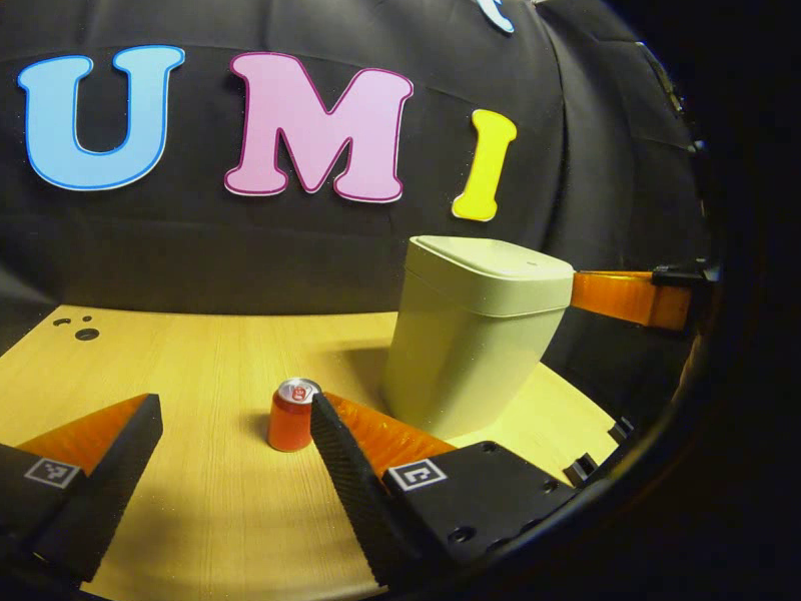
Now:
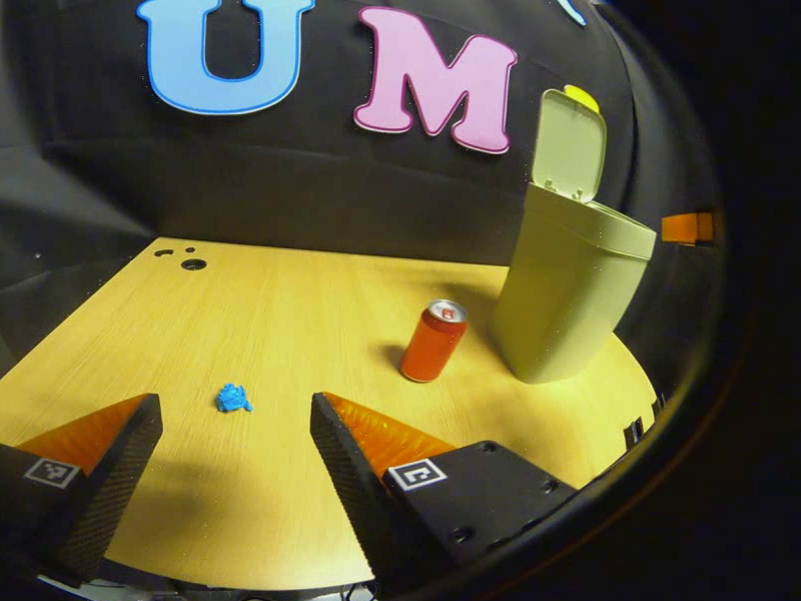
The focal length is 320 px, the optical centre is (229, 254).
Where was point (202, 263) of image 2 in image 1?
[95, 333]
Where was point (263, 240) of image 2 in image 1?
[151, 307]
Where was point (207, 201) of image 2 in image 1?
[93, 271]
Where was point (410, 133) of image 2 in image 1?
[285, 193]
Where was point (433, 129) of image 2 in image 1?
[311, 186]
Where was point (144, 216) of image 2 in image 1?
[42, 285]
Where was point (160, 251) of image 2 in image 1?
[59, 320]
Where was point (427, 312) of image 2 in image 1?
[277, 393]
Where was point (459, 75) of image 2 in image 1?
[341, 121]
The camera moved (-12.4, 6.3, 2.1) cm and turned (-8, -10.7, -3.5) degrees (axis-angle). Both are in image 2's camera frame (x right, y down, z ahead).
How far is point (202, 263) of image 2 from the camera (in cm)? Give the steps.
Same point in image 1: (95, 333)
Lens distortion: too large to triangulate
Estimated depth: about 66.7 cm
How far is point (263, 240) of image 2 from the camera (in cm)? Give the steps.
Same point in image 1: (151, 307)
Lens distortion: too large to triangulate
Estimated depth: about 71.5 cm
